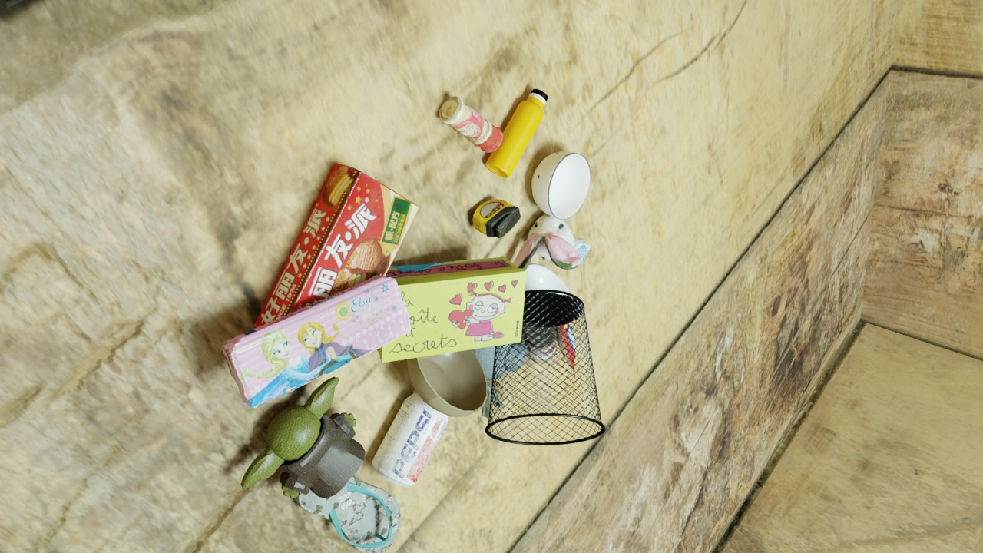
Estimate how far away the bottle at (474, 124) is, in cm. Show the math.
Edge pixels: (441, 103), (500, 146)
Physical size: about 10.5 cm
Size in pixels = sqrt((500 - 441)^2 + (146 - 103)^2) = 73 px
Focal length: about 700 px
Distance from the camera = focal length * physical size / size in pixels = 700 * 10.5 / 73 = 100.7 cm
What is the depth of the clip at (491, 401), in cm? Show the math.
Edge pixels: (493, 382), (487, 418)
Physical size: about 6.7 cm
Size in pixels = sqrt((493 - 487)^2 + (418 - 382)^2) = 36 px
Distance from the camera = focal length * physical size / size in pixels = 700 * 6.7 / 36 = 130.3 cm
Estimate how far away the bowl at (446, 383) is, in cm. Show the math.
Edge pixels: (410, 382), (486, 382)
Physical size: about 11.8 cm
Size in pixels = 486 - 410 = 76 px
Distance from the camera = focal length * physical size / size in pixels = 700 * 11.8 / 76 = 108.7 cm
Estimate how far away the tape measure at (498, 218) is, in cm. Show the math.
Edge pixels: (471, 218), (519, 218)
Physical size: about 7.7 cm
Size in pixels = 519 - 471 = 48 px
Distance from the camera = focal length * physical size / size in pixels = 700 * 7.7 / 48 = 112.3 cm
